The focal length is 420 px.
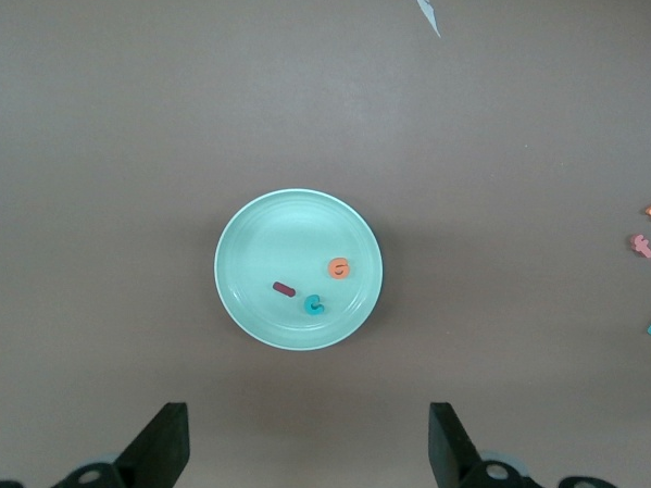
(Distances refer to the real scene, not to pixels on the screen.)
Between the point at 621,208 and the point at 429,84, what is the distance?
27.5cm

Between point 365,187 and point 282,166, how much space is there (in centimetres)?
10.1

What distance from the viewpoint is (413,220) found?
506mm

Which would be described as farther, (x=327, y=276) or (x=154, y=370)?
(x=154, y=370)

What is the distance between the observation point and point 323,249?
0.510 metres

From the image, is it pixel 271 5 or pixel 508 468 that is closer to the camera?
pixel 508 468

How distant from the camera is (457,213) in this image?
50.2cm

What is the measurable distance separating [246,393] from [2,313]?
32.9 centimetres

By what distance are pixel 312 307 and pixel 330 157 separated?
0.600 ft

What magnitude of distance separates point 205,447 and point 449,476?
0.543 meters

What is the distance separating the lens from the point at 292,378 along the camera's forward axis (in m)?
0.553

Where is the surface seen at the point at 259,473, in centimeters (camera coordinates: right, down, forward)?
(-9.3, 32.2, 58.4)

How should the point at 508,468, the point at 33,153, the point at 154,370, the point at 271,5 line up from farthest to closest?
the point at 154,370
the point at 33,153
the point at 271,5
the point at 508,468

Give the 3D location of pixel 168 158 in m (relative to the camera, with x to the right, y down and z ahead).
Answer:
(-0.183, -0.101, 0.499)

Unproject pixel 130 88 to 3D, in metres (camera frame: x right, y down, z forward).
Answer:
(-0.221, -0.176, 0.484)

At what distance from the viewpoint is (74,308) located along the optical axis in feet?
1.775

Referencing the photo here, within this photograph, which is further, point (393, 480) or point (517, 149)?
point (393, 480)

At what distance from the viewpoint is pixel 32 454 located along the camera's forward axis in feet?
1.926

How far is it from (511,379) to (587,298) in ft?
0.466

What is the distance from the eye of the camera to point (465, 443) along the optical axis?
0.118 metres

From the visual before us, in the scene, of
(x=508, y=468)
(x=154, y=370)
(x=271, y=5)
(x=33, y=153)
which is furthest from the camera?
(x=154, y=370)

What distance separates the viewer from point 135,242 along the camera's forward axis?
1.710 feet

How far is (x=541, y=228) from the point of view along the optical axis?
50.3 cm
